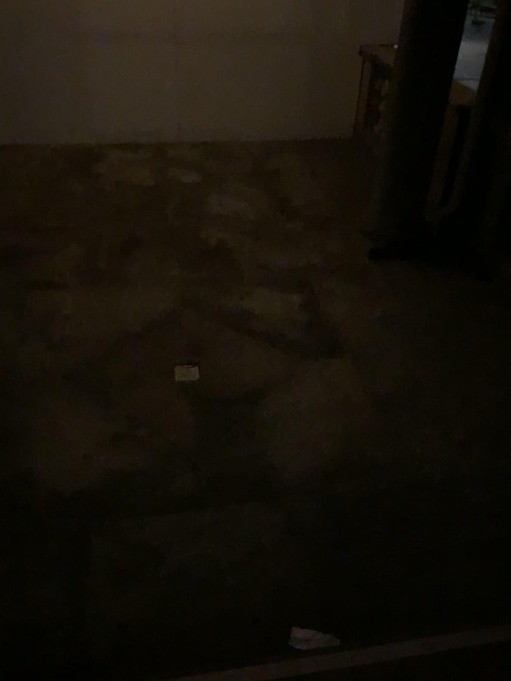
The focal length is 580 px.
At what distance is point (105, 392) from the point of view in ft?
10.5

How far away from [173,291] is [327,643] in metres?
2.64

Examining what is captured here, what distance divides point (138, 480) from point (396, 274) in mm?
2634

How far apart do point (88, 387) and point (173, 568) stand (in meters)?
1.26

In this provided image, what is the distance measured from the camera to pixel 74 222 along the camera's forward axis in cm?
496

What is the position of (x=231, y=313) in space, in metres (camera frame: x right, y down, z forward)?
(-0.16, -0.18, 3.92)

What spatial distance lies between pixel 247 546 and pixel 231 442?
613 mm

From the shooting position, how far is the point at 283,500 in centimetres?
266

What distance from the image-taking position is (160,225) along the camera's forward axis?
16.3 feet

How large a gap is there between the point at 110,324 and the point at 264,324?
1.00 m

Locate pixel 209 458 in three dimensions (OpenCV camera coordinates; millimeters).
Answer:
(-226, 580, 2850)

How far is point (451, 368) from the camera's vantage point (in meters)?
3.49

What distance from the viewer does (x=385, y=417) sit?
314cm

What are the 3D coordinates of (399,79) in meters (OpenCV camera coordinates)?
(0.98, -1.78, 3.95)

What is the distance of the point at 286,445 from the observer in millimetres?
2942

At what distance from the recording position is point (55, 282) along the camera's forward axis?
4128 millimetres

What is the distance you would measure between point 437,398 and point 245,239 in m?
2.24

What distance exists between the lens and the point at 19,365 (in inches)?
132
